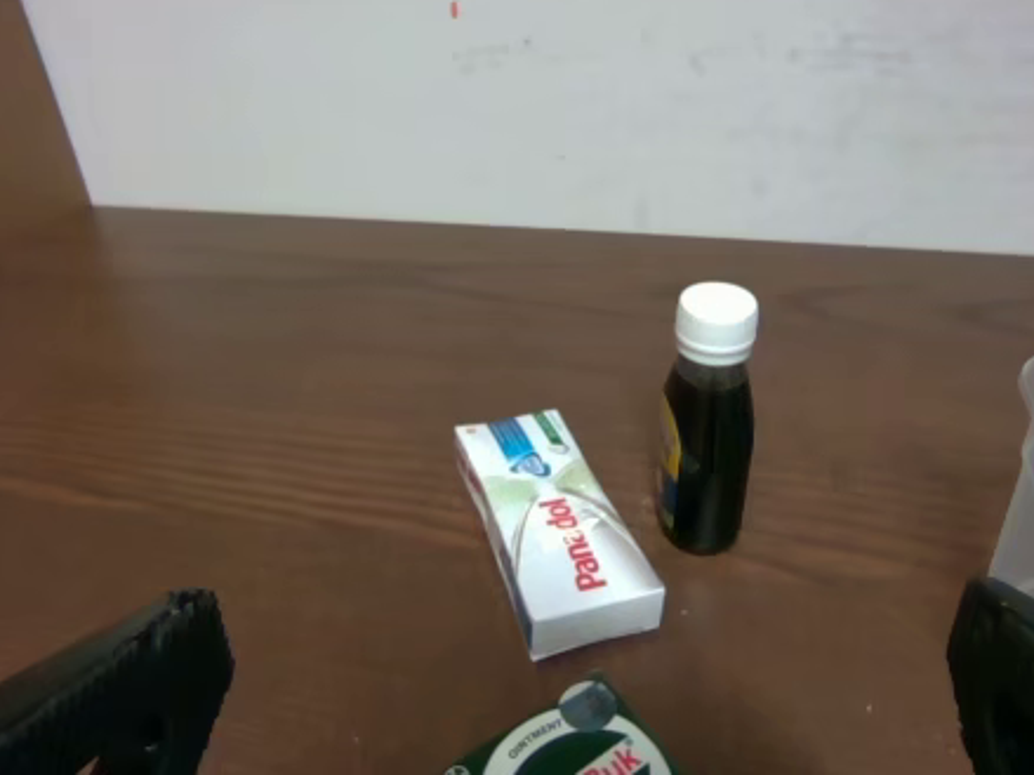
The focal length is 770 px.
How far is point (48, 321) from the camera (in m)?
0.496
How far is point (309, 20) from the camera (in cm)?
53.9
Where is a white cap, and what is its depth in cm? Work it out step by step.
Pixel: (719, 305)
Edge pixels: (717, 283), (717, 366)
Span in pixels = 366 - 283 = 83 px
Real span ≈ 3.1 cm
Depth = focal length · real span / span in pixels = 770 · 3.1 / 83 = 28.8 cm
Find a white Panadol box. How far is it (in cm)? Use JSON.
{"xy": [578, 575], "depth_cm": 27.6}
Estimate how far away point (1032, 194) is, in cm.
54.1
